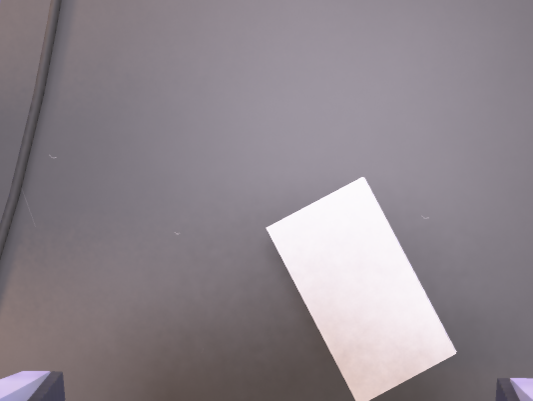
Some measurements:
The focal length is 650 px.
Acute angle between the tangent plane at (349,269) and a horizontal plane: 0 degrees
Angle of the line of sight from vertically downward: 5 degrees
